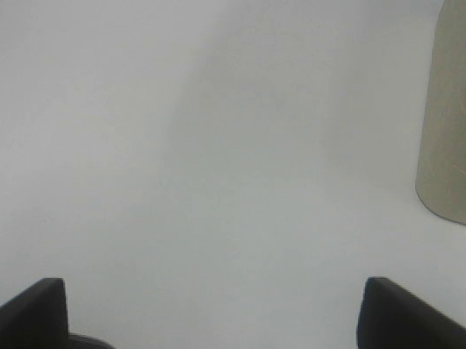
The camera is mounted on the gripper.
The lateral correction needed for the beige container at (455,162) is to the right.
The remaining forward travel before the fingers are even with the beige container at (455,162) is 22.9 cm.
